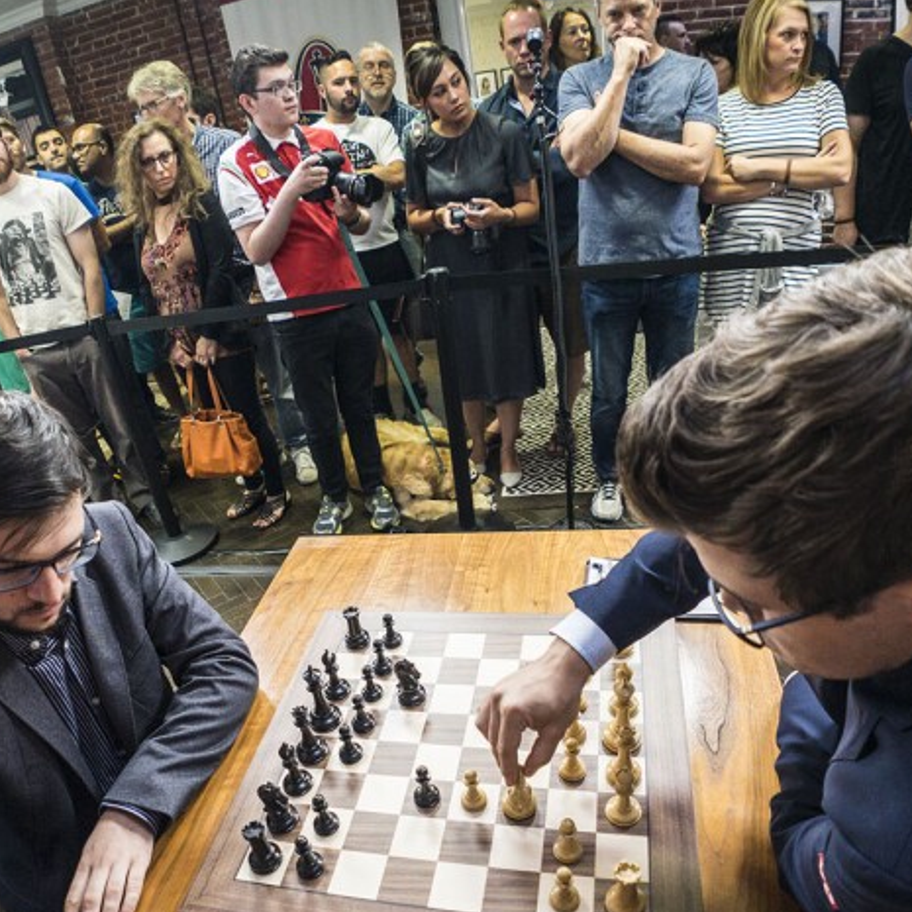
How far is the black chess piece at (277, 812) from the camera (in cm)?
125.9
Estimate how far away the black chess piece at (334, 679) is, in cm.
151.0
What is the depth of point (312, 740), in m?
1.41
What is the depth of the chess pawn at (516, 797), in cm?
121.2
